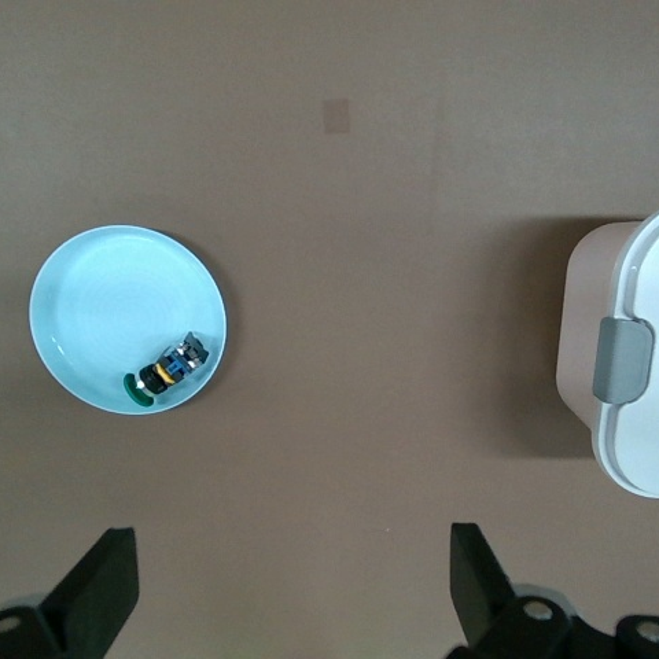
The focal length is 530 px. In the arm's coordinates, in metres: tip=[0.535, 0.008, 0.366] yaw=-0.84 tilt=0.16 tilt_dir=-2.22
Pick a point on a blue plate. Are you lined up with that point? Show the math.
Blue plate: pixel (121, 294)
Spot straight below the gripper: (308, 304)
Gap right in the picture ≈ -0.181 m
Gap up in the picture ≈ 0.016 m
Picture right, in the arm's axes = (cos(yaw), sin(yaw)) = (cos(-0.84), sin(-0.84)) = (0.667, -0.745)
Picture up, in the arm's axes = (-sin(yaw), cos(yaw)) = (0.745, 0.667)
Move = gap right × picture right + gap up × picture up = -0.181 × (0.667, -0.745) + 0.016 × (0.745, 0.667) = (-0.109, 0.146) m
Target = tip + move = (0.535, 0.008) + (-0.109, 0.146) = (0.426, 0.154) m
Distance to move = √((-0.109)² + 0.146²) = 0.182 m
Lined up (within 0.02 m)? 0.182 ≥ 0.02, so no
